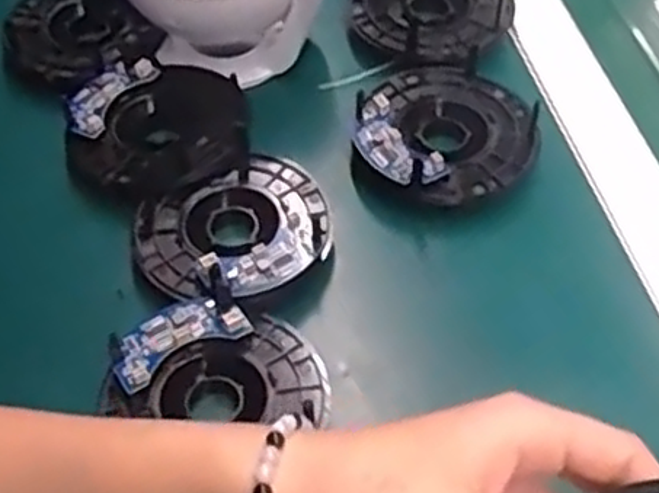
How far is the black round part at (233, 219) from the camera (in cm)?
47.1
